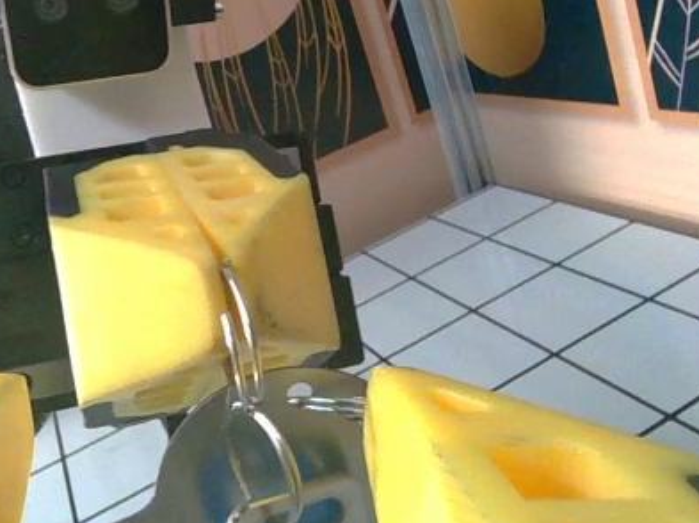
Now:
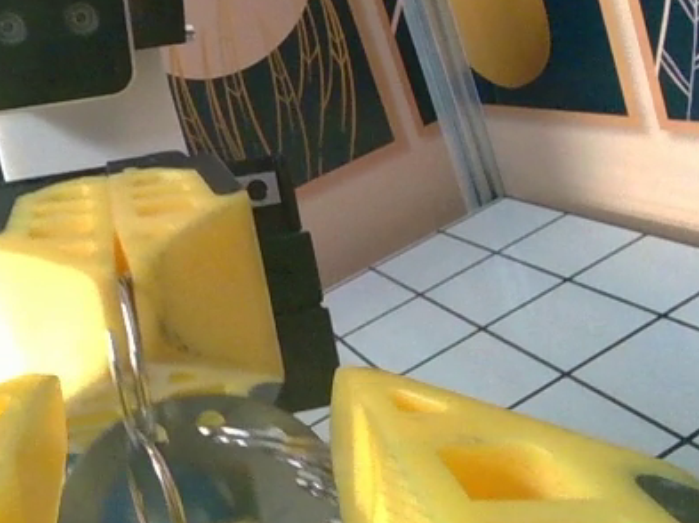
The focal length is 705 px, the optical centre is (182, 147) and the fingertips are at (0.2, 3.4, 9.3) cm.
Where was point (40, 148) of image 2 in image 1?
[71, 124]
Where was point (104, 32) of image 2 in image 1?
[142, 11]
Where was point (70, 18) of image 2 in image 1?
out of view
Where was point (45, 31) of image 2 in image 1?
[85, 8]
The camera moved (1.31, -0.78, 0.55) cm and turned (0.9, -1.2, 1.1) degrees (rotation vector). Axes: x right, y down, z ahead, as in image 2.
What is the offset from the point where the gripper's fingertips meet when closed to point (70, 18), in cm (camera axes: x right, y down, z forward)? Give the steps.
Same point in image 1: out of view, so can't triangulate
Depth ~ 17.4 cm
Right of the camera = (x - centre x) * depth / focal length = (70 - 182) * 17.4 / 705 = -2.8 cm
Down from the camera = (y - centre y) * depth / focal length = (18 - 147) * 17.4 / 705 = -3.2 cm
From the fingertips = (right, down, depth) - fingertips = (-2.8, -3.2, 17.4) - (0.2, 3.4, 9.3) = (-3.0, -6.6, 8.1) cm
If I closed now, would that point be between the fingertips? no
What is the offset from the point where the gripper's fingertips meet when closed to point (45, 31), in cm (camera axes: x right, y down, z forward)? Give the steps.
Same point in image 1: (85, 8)
Lens distortion: small
With the camera's turn undone = (85, 8) rotated by (-0.9, 1.2, -1.1) degrees = (98, 22)
Shift in x = 98 - 45 = 53 px
Pixels from centre = 98 - 182 = -84 px
Depth = (focal length * move right - pixels from centre * move ahead) / shift = (705 * 1.31 - (-84) * 0.55) / 53 = (923.55 - (-46.2)) / 53 = 969.75 / 53 = 18.3 cm
Right of the camera = (x - centre x) * depth / focal length = (45 - 182) * 18.3 / 705 = -3.6 cm
Down from the camera = (y - centre y) * depth / focal length = (31 - 147) * 18.3 / 705 = -3.0 cm
From the fingertips = (right, down, depth) - fingertips = (-3.6, -3.0, 18.3) - (0.2, 3.4, 9.3) = (-3.8, -6.4, 9.0) cm
If I closed now, would that point be between the fingertips? no
